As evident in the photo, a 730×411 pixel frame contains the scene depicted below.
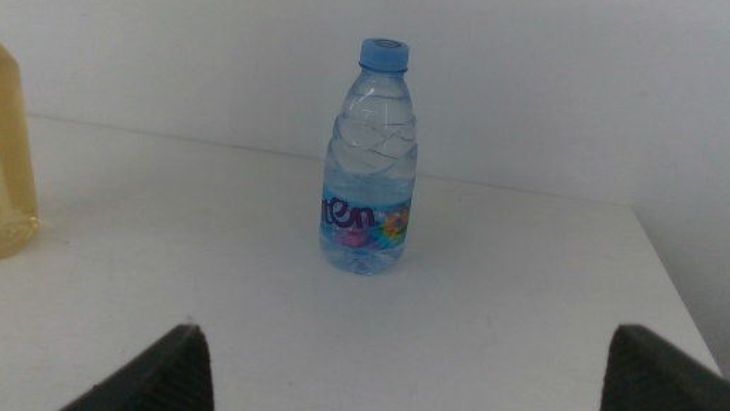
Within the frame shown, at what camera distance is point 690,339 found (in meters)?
0.460

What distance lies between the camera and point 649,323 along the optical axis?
0.469m

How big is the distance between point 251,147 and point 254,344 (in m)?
0.311

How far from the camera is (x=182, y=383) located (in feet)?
0.337

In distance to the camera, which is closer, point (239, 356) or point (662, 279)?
point (239, 356)

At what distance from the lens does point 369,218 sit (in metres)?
0.443

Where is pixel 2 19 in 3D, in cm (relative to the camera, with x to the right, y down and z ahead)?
(-35.2, -18.1, 63.2)

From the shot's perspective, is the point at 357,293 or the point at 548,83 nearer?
the point at 357,293

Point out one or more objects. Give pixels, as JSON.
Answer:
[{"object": "water bottle", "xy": [372, 159]}]

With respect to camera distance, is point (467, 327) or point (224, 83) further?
point (224, 83)

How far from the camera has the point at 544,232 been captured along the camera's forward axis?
0.577 m

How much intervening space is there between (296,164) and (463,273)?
22.2 cm

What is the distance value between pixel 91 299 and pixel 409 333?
8.00 inches

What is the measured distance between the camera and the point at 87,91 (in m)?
0.658

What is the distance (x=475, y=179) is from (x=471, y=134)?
0.162 ft

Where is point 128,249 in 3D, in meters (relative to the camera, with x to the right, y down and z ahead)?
(-0.169, 0.032, 0.466)

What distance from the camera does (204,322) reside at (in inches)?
15.95

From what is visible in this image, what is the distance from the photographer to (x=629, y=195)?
63.9 centimetres
